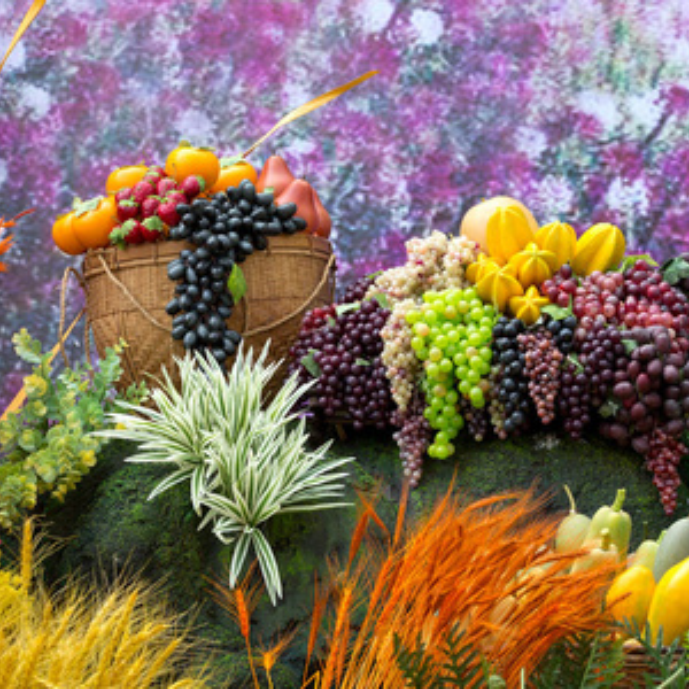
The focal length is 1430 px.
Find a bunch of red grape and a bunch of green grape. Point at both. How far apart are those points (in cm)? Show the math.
Bunch of red grape: at (345, 364), depth ≈ 211.0 cm
Bunch of green grape: at (451, 359), depth ≈ 202.8 cm
Gap in the image plane ≈ 14.9 cm
Depth gap = 211.0 − 202.8 = 8.2 cm
Distance = √(gap in the image plane² + depth gap²) = √(14.9² + 8.2²) = 17.0 cm
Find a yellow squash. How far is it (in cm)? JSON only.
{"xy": [683, 600], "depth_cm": 159.3}
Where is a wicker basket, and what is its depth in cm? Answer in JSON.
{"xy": [150, 290], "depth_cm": 228.8}
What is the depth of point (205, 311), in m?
2.24
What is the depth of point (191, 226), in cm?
225.4
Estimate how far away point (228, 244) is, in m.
2.23
